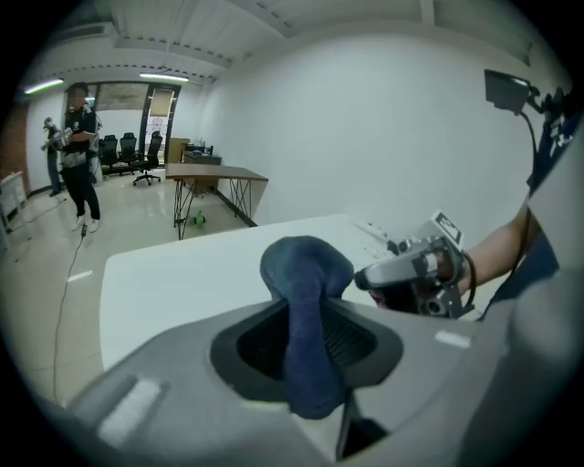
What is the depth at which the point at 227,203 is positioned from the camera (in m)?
2.164

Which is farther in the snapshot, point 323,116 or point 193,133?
point 193,133

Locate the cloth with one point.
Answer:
(306, 274)

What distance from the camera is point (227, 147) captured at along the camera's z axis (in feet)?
6.328

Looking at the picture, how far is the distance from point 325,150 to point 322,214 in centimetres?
53.1

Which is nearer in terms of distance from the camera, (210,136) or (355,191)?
(355,191)

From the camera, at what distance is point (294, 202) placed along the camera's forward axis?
130.1cm

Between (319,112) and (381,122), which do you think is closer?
(381,122)

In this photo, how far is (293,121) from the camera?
113.4 centimetres

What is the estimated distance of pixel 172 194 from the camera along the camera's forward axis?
190.2 cm

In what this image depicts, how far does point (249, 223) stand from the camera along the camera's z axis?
1.838 meters

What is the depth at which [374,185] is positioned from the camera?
84.8 centimetres

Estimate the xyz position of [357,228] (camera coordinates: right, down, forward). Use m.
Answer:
(0.355, -0.023, 0.800)

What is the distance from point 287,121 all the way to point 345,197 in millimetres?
986

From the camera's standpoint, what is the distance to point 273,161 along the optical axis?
4.526ft

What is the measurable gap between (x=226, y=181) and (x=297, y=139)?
5.142 ft

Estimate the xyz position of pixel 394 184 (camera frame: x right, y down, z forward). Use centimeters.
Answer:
(62.2, -30.9, 76.4)

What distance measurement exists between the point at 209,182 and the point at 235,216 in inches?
44.00
